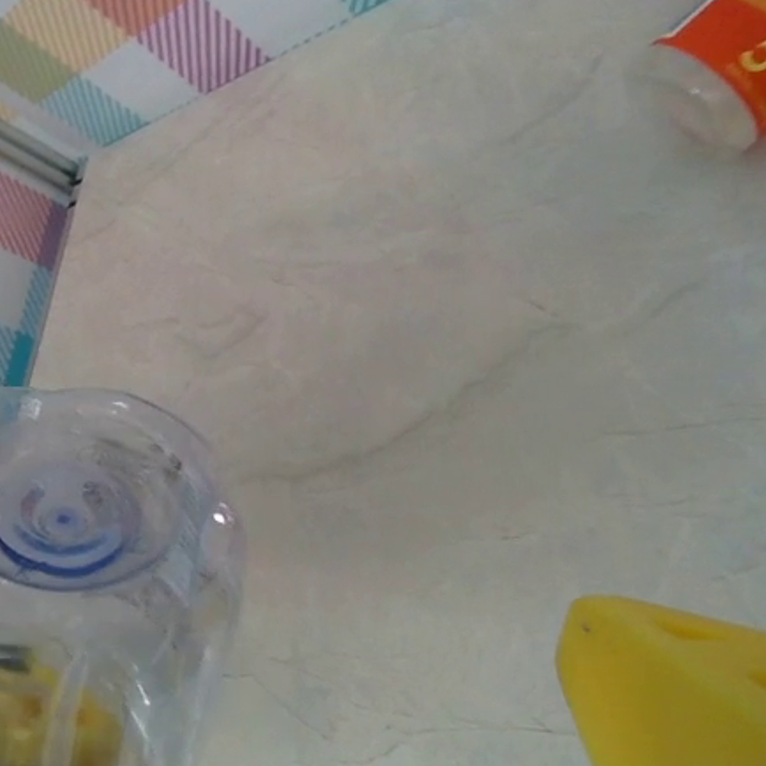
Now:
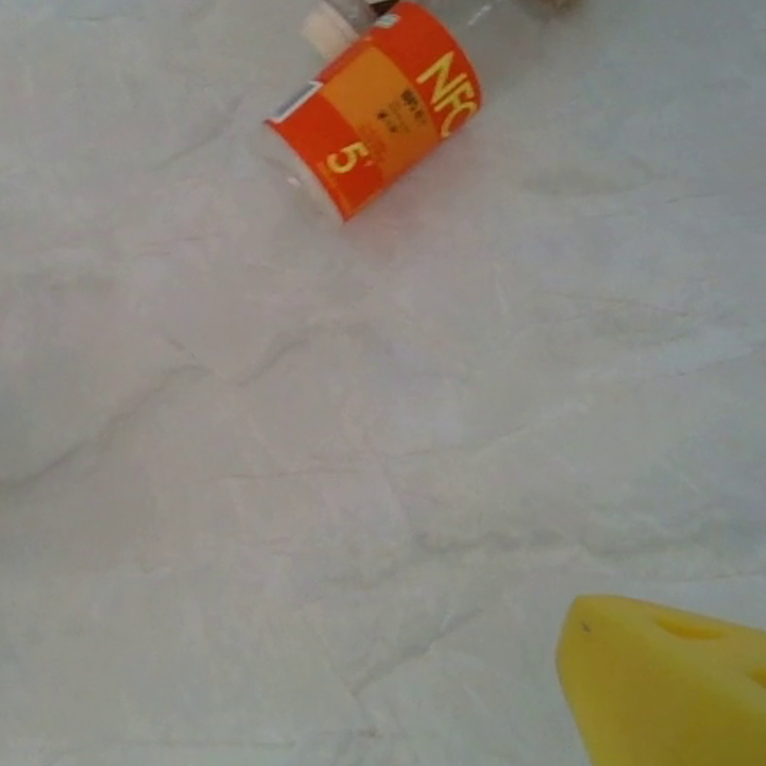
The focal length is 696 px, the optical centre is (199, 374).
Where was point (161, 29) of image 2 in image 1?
[503, 17]
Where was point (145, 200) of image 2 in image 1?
[493, 174]
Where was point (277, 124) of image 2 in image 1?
[671, 39]
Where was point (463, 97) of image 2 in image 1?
out of view
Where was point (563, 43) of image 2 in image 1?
out of view
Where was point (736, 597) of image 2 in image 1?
out of view
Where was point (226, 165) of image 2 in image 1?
[587, 123]
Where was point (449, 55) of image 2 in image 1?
out of view
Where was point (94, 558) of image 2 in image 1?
[447, 527]
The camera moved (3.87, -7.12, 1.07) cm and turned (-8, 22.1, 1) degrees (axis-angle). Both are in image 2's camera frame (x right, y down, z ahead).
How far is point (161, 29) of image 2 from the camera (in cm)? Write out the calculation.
Match in image 1: (503, 17)
Lens distortion: small
With the camera's turn undone = (503, 17) rotated by (8, -22.1, -1) degrees = (222, -81)
Parallax in y = -81 - 29 = -110 px
Pixels from centre = -81 - 374 = -455 px
Depth = (focal length * move down - pixels from centre * move ahead) / parallax = (696 * (-7.12) - (-455) * 1.07) / (-110) = (-4955.52 - (-486.85)) / (-110) = -4468.67 / (-110) = 40.6 cm
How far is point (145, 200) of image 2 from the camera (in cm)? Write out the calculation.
Match in image 1: (493, 174)
Lens distortion: small
With the camera's turn undone = (493, 174) rotated by (8, -22.1, -1) degrees = (211, 81)
Parallax in y = 81 - 200 = -119 px
Pixels from centre = 81 - 374 = -293 px
Depth = (focal length * move down - pixels from centre * move ahead) / parallax = (696 * (-7.12) - (-293) * 1.07) / (-119) = (-4955.52 - (-313.51)) / (-119) = -4642.01 / (-119) = 39.0 cm
